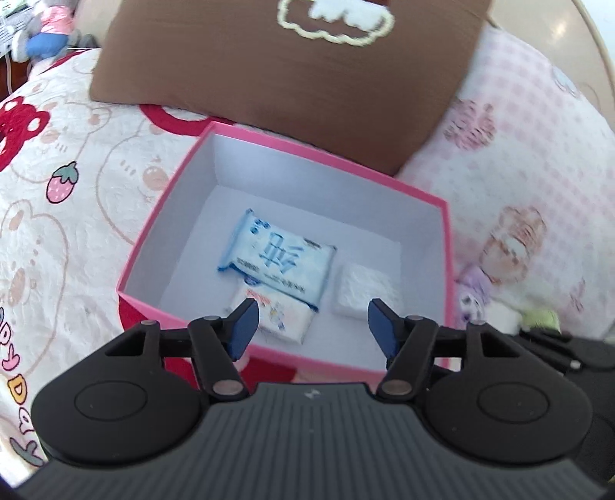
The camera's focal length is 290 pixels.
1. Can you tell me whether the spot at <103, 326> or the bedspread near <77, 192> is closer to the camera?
The spot at <103, 326>.
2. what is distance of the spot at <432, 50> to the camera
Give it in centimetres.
28.1 centimetres.
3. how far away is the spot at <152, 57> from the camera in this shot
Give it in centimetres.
33.4 centimetres.
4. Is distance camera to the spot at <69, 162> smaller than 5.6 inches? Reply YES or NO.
NO.
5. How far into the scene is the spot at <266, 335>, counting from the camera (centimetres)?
28.0 centimetres.
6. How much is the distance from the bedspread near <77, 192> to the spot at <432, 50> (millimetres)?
513 millimetres.
